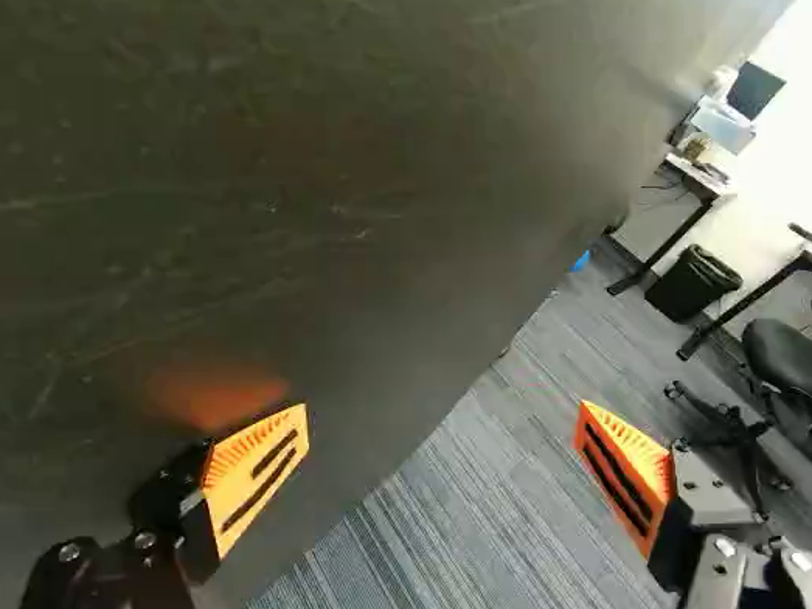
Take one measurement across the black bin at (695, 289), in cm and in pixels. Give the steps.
Real size ≈ 32.2 cm
Edges: (671, 267), (709, 302)
Apparent size = √((709 - 671)² + (302 - 267)²) = 52 px
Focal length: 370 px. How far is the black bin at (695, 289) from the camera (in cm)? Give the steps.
Depth = focal length · real size / apparent size = 370 · 32.2 / 52 = 229.1 cm
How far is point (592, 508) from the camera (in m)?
1.19
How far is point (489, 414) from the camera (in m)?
1.29
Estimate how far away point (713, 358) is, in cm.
231.3
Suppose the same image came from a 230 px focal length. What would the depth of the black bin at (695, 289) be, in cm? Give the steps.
Depth = focal length · real size / apparent size = 230 · 32.2 / 52 = 142.4 cm
